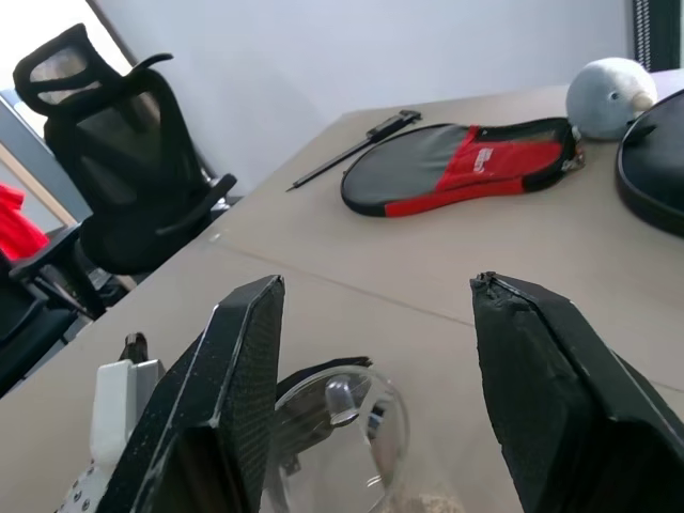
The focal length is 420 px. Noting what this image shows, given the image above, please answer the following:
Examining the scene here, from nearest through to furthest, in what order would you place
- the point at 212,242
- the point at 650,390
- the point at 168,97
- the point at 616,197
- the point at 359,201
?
the point at 650,390
the point at 616,197
the point at 359,201
the point at 212,242
the point at 168,97

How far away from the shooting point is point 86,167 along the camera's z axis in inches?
44.76

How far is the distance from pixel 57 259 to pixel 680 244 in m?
1.358

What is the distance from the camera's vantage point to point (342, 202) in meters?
0.556

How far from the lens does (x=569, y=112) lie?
1.350 feet

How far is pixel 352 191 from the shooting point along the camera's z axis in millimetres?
523

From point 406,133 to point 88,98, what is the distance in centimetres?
86.9

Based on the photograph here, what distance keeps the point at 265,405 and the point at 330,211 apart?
1.574 ft

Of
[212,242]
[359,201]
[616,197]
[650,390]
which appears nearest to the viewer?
[650,390]

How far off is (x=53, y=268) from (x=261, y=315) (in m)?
1.363

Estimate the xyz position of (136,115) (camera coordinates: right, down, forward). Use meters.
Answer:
(-0.504, -0.352, 1.052)

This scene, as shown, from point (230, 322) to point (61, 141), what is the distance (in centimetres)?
129.8

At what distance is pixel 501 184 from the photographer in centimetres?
40.9

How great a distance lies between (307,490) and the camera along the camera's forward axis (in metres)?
0.249

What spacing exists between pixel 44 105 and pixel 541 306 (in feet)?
4.283

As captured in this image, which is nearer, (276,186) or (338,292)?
(338,292)

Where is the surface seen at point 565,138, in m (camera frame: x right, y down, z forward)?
(0.222, -0.114, 0.404)

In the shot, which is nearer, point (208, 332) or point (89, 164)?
point (208, 332)

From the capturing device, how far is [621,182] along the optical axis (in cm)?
33.4

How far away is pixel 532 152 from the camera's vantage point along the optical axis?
41.3 centimetres

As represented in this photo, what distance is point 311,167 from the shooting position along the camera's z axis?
0.704 meters

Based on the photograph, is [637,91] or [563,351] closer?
[563,351]

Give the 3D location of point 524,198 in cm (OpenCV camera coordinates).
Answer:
(17.8, -5.5, 39.8)
